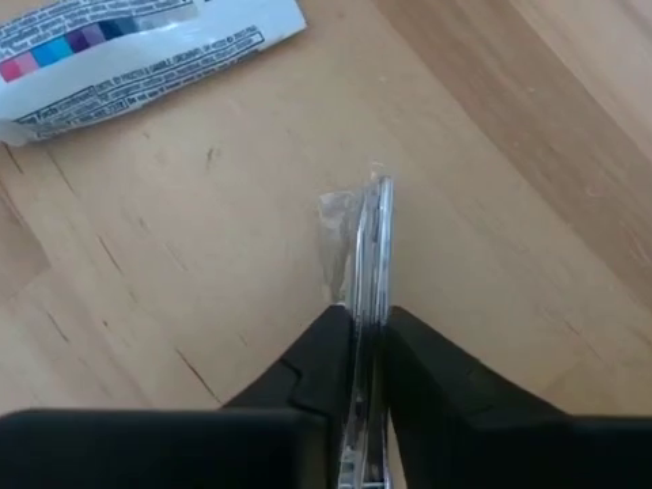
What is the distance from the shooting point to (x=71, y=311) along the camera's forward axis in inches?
4.61

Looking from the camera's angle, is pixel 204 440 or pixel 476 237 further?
pixel 476 237

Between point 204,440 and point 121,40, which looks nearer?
point 204,440

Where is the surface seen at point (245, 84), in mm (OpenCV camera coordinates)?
(-21, -42, 118)

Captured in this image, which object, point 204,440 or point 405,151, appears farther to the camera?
point 405,151

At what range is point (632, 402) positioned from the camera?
107 mm

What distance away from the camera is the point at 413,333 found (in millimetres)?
87

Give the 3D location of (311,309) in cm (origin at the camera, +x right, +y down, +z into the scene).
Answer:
(-0.4, 1.7, 11.3)

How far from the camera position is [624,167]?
0.111 m

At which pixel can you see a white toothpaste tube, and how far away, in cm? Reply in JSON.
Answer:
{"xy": [105, 68], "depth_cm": 10.6}

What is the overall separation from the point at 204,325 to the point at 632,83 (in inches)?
4.98

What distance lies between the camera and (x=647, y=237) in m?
0.109

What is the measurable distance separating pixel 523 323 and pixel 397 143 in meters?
0.056

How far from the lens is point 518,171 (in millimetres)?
112

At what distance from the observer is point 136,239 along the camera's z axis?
0.117 m

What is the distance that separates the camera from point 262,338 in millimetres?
114

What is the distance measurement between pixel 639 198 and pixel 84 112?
140 mm

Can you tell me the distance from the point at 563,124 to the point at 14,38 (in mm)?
134
